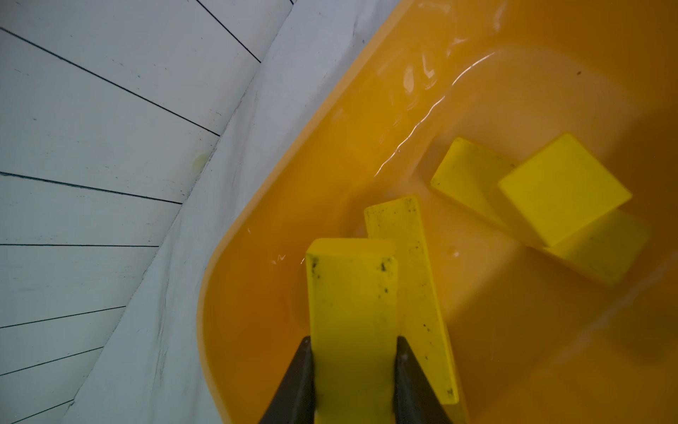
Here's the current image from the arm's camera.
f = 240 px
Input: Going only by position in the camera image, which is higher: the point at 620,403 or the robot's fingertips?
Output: The robot's fingertips.
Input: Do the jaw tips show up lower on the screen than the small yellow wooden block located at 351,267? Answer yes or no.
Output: Yes.
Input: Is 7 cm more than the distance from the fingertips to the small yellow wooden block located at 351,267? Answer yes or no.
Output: Yes.
